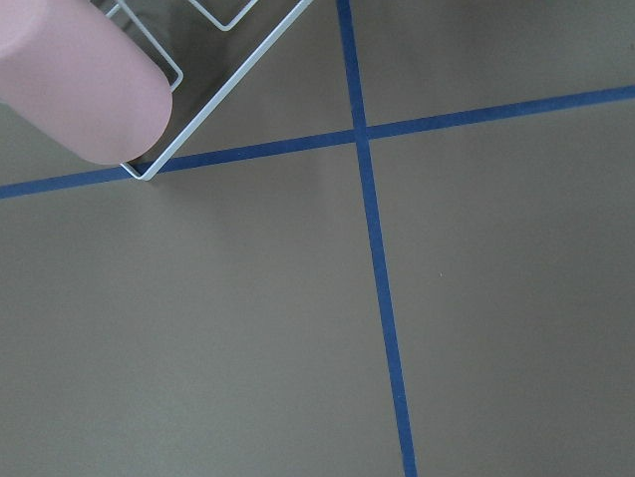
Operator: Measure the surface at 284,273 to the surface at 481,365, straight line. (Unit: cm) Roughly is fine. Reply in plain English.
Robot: The 3D distance between the surface at 284,273 and the surface at 481,365 comes to 17 centimeters.
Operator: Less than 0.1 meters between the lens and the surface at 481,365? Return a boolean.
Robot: False
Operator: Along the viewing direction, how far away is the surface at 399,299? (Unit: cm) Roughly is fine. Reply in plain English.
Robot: From the lens, the surface at 399,299 is about 36 centimeters away.
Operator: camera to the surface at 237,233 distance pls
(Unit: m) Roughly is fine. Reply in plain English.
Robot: The surface at 237,233 sits 0.36 meters from the camera.
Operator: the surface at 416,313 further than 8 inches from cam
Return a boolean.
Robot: True
